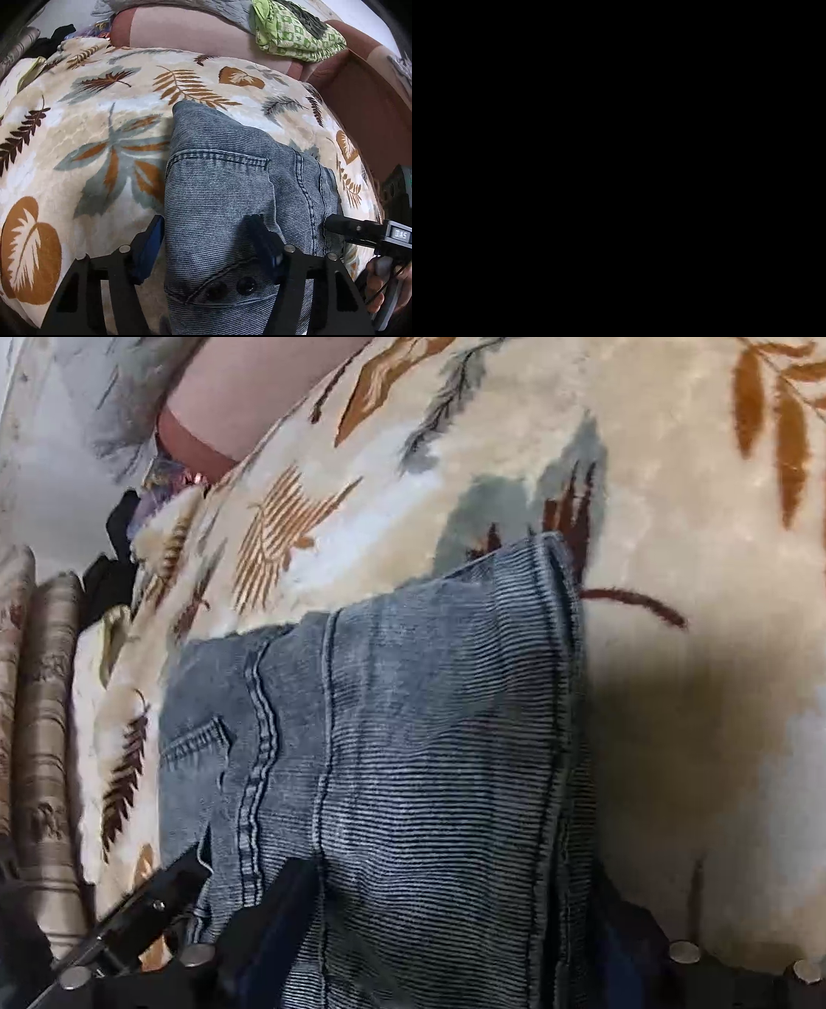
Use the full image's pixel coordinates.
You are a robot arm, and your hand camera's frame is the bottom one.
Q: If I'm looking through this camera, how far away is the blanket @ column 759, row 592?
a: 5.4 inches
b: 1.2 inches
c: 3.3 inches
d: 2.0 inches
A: c
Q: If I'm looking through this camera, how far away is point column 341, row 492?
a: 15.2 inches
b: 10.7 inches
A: b
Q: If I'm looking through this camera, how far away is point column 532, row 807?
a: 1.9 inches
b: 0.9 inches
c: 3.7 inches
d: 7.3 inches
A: c
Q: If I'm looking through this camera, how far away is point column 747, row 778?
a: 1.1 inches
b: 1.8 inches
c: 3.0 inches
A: c
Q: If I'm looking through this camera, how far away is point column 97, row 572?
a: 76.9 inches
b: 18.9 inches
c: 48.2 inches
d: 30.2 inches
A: d
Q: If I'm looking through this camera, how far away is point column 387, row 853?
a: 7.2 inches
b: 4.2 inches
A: b
